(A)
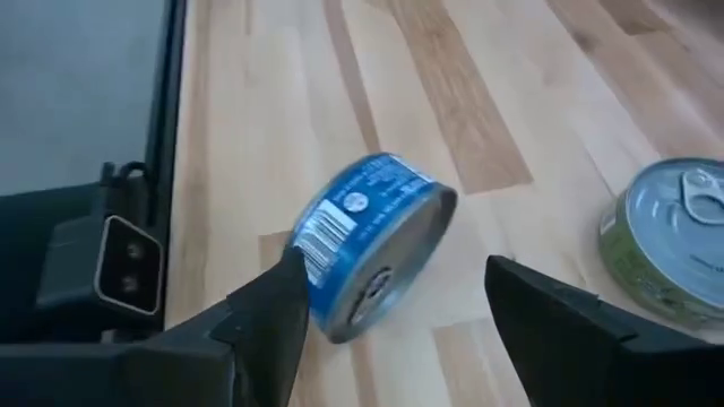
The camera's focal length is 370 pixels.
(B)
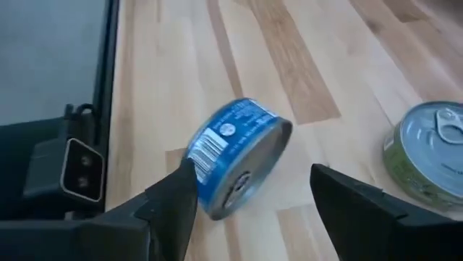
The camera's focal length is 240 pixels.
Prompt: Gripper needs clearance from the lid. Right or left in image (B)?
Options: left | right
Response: left

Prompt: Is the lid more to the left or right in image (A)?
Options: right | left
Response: right

